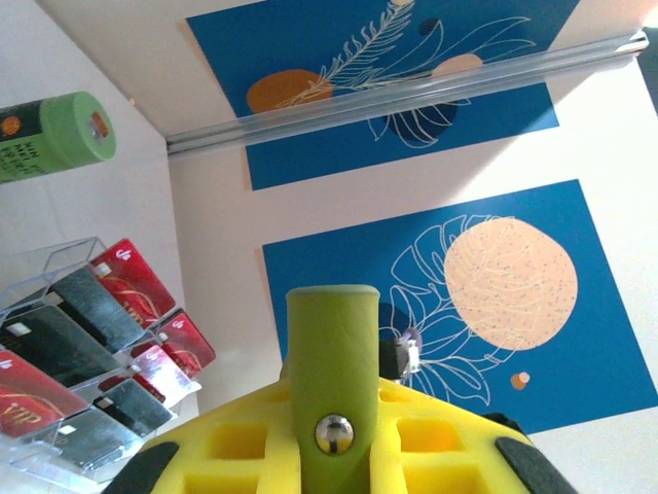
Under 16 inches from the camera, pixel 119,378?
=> yes
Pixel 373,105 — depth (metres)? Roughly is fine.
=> Estimated at 0.81 metres.
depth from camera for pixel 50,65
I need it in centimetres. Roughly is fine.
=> I'd estimate 43 centimetres.
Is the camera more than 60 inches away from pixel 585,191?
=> no
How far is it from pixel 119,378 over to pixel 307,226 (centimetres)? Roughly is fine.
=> About 49 centimetres.
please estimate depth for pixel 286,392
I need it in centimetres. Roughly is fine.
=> Pixel 286,392 sits about 8 centimetres away.
